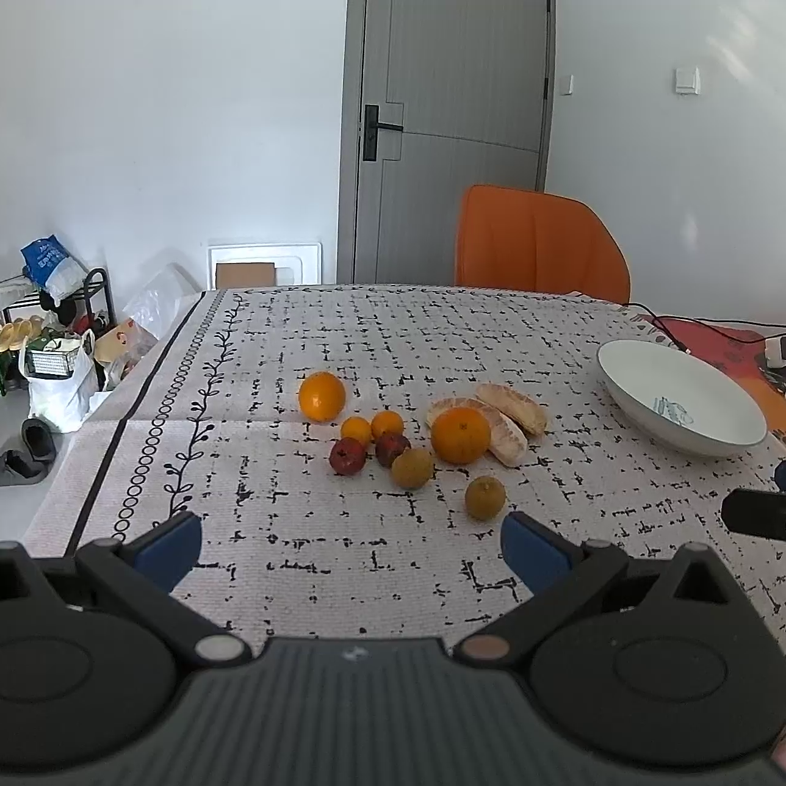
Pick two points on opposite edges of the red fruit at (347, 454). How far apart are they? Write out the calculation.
Physical span ≈ 2.5 cm
Opposite edges: (347, 437), (347, 475)
Span in pixels = 475 - 437 = 38 px
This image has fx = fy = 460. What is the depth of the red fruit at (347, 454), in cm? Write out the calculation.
Distance from the camera = focal length · physical span / span in pixels = 460 · 2.5 / 38 = 30.3 cm
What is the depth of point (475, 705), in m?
0.047
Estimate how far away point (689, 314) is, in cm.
99.5
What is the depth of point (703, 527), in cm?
26.0
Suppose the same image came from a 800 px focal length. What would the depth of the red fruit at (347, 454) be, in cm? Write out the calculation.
Distance from the camera = focal length · physical span / span in pixels = 800 · 2.5 / 38 = 52.6 cm
